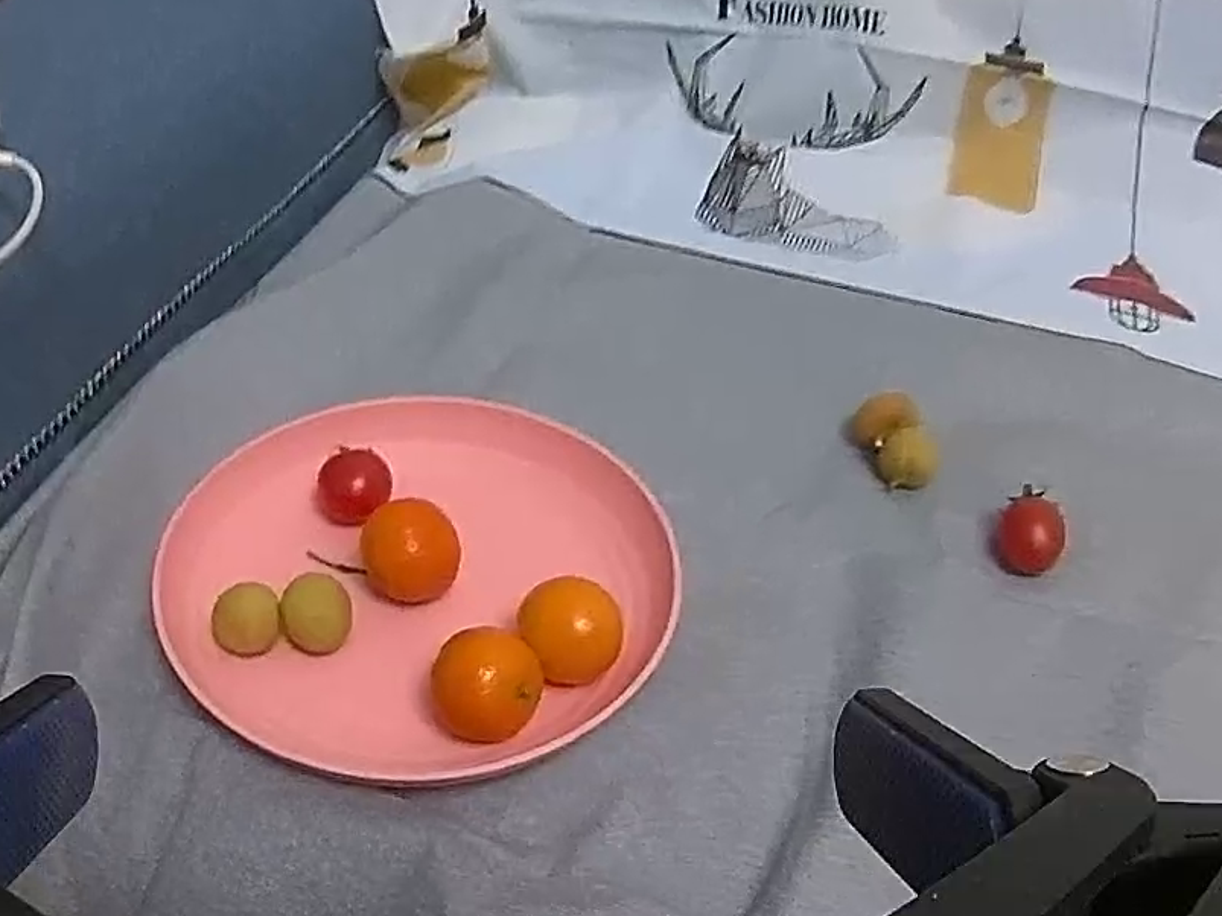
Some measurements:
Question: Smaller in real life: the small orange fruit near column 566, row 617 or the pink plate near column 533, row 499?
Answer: small orange fruit

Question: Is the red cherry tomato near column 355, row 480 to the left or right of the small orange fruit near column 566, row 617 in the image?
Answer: left

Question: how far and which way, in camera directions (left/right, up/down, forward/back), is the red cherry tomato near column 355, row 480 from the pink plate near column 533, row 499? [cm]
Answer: left by 7.4, up by 0.9 and back by 1.0

